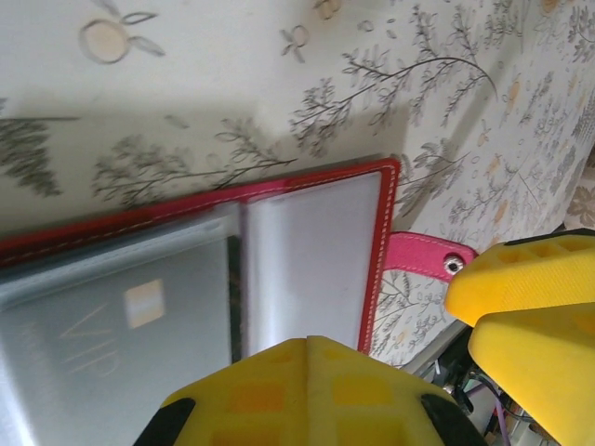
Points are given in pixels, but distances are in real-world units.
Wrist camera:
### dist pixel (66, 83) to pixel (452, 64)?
15.6 cm

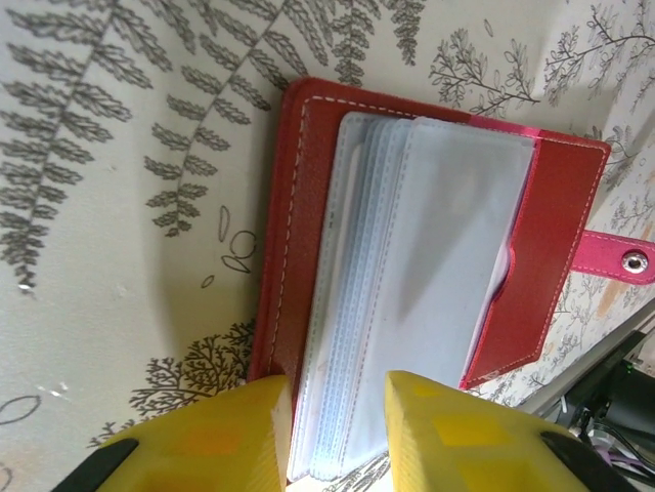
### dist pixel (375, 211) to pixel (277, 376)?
4.2 cm

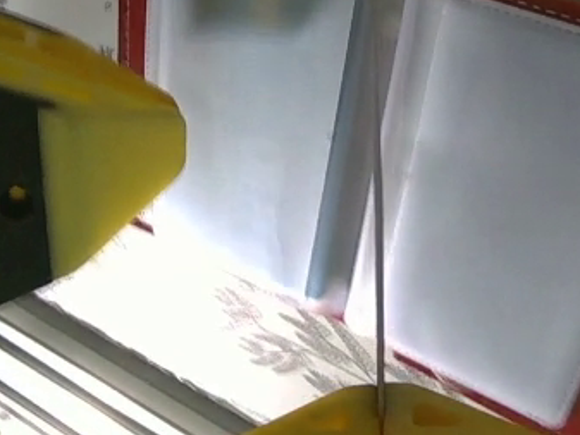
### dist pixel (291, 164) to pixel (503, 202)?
5.4 cm

